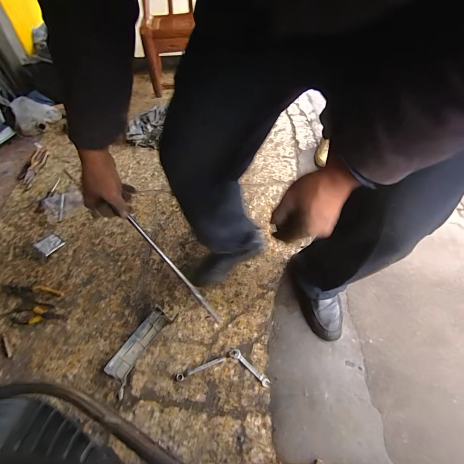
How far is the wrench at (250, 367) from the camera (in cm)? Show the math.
Opposite edges: (229, 350), (270, 386)
Actual span across the line of sight ≈ 14.3 cm
Span in pixels = √((270 - 229)² + (386 - 350)²) = 55 px
Focal length ≈ 270 px
Distance = focal length · actual span / span in pixels = 270 · 14.3 / 55 = 70.2 cm
